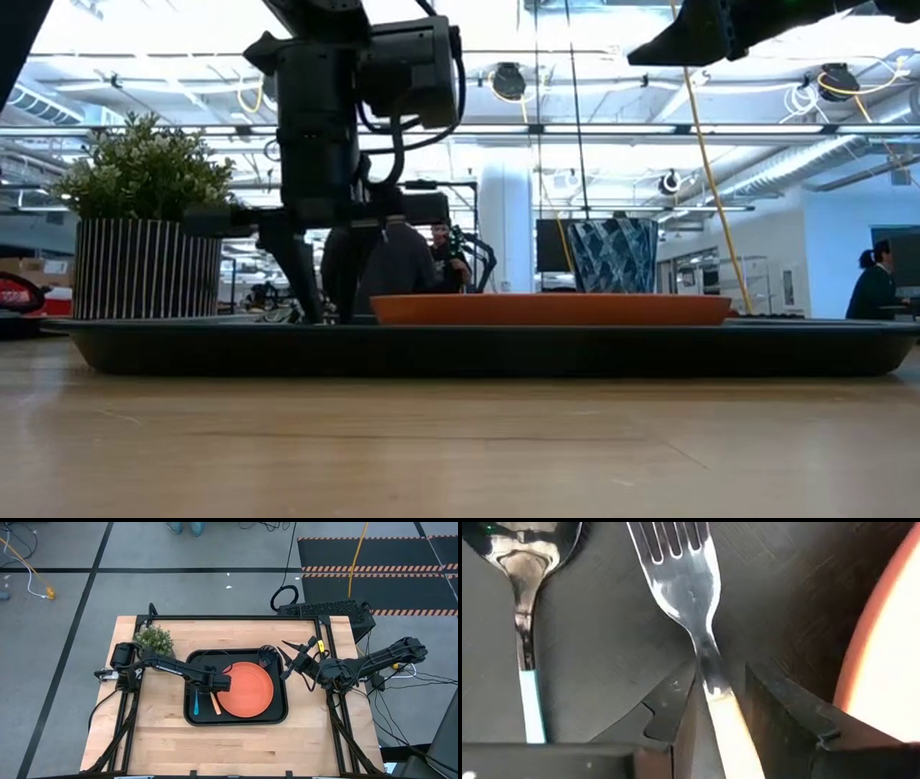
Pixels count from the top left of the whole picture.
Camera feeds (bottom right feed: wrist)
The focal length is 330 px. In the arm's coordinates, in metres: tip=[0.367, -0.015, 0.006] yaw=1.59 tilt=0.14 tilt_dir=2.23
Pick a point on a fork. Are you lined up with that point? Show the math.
Fork: pixel (679, 547)
Spot straight below the gripper: (716, 673)
Error right in the image ≈ -0.012 m
Error up in the image ≈ 0.042 m
Image right, in the arm's axes = (cos(yaw), sin(yaw)) = (cos(1.59), sin(1.59)) = (-0.019, 1.000)
Image up, in the arm's axes = (-sin(yaw), cos(yaw)) = (-1.000, -0.019)
Move = error right * image right + error up * image up = -0.012 * (-0.019, 1.000) + 0.042 * (-1.000, -0.019) = (-0.042, -0.013) m
Target = tip + move = (0.367, -0.015) + (-0.042, -0.013) = (0.325, -0.028) m
Length of the move = sqrt((-0.042)^2 + (-0.013)^2) = 0.044 m
Lined up (within 0.02 m)? 0.044 >= 0.02, so no
